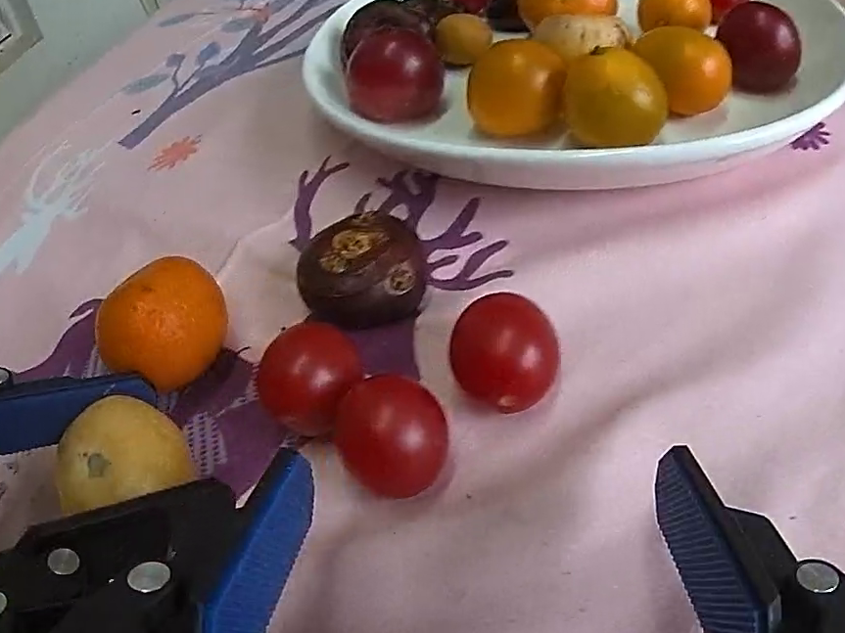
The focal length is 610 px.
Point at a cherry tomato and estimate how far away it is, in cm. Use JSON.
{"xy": [393, 431], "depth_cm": 13.6}
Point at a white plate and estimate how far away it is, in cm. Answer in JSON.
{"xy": [740, 113], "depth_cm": 21.8}
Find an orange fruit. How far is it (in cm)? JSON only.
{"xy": [164, 321], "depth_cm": 15.7}
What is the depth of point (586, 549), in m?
0.13
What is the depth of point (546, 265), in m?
0.19
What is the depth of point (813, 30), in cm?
23.3
